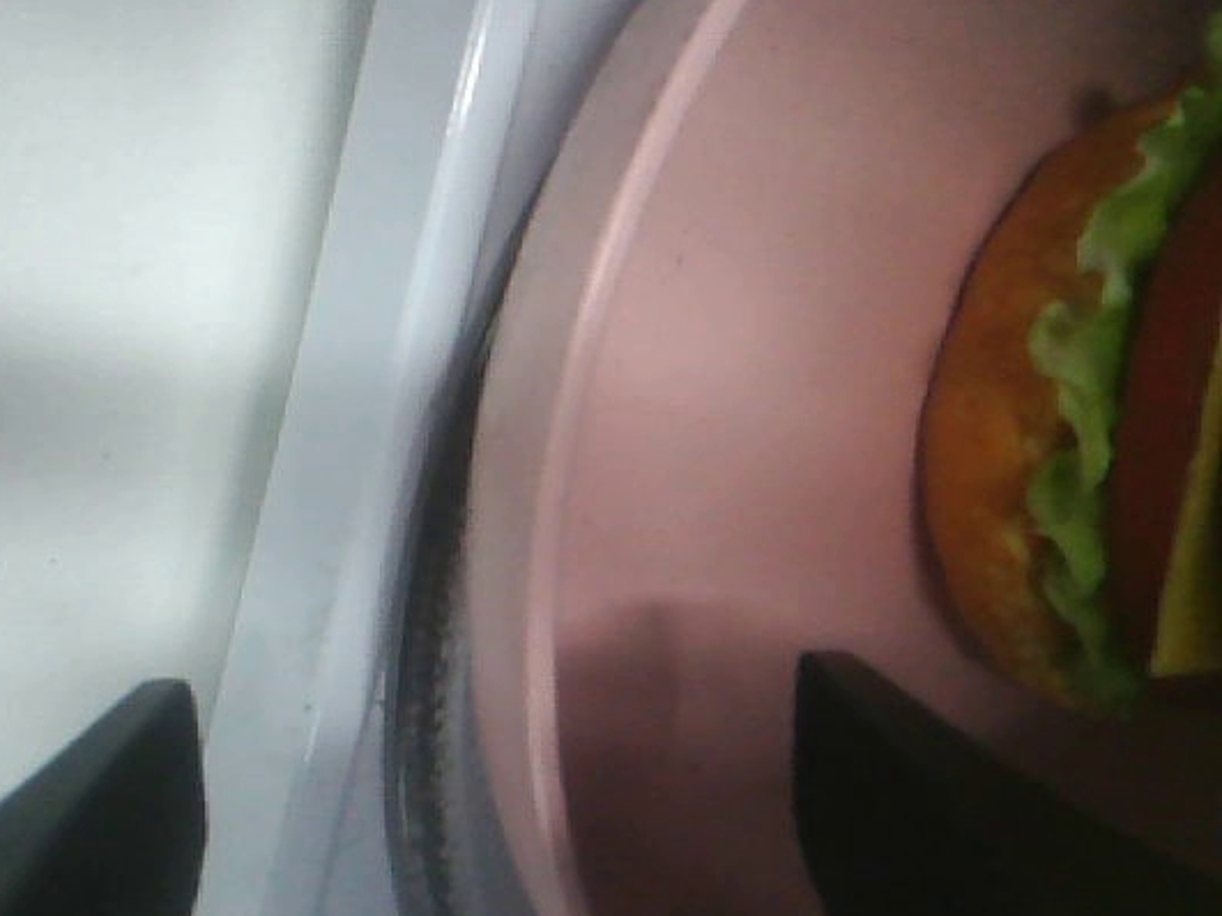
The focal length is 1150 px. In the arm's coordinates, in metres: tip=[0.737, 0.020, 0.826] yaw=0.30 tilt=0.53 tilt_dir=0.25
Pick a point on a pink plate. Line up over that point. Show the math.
Pink plate: at (815, 118)
Where the gripper would land: (458, 714)
Gap right in the image ≈ 0.068 m
Gap up in the image ≈ 0.057 m
Image right, in the arm's axes = (cos(yaw), sin(yaw)) = (cos(0.30), sin(0.30)) = (0.955, 0.296)
Image up, in the arm's axes = (-sin(yaw), cos(yaw)) = (-0.296, 0.955)
Move = gap right * image right + gap up * image up = 0.068 * (0.955, 0.296) + 0.057 * (-0.296, 0.955) = (0.048, 0.075) m
Goal = tip + move = (0.737, 0.020) + (0.048, 0.075) = (0.785, 0.095) m
Length of the move = sqrt(0.048^2 + 0.075^2) = 0.089 m
Lined up already (within 0.02 m)? 0.089 >= 0.02, so no
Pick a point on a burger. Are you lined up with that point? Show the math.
Burger: at (1071, 424)
Where the gripper would land: (458, 714)
Gap right in the image ≈ 0.090 m
Gap up in the image ≈ 0.019 m
Image right, in the arm's axes = (cos(yaw), sin(yaw)) = (cos(0.30), sin(0.30)) = (0.955, 0.296)
Image up, in the arm's axes = (-sin(yaw), cos(yaw)) = (-0.296, 0.955)
Move = gap right * image right + gap up * image up = 0.090 * (0.955, 0.296) + 0.019 * (-0.296, 0.955) = (0.080, 0.045) m
Goal = tip + move = (0.737, 0.020) + (0.080, 0.045) = (0.817, 0.065) m
Length of the move = sqrt(0.080^2 + 0.045^2) = 0.092 m
Lined up (within 0.02 m)? 0.092 >= 0.02, so no
